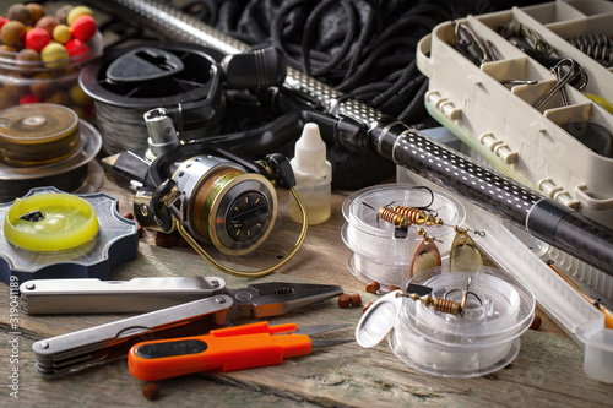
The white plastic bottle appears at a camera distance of 77 centimeters.
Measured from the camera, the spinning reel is 71 centimeters away.
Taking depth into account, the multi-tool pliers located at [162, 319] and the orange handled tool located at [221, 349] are 4 centimeters apart.
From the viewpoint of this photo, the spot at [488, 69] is 75 centimeters away.
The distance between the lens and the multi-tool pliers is 66 centimeters.
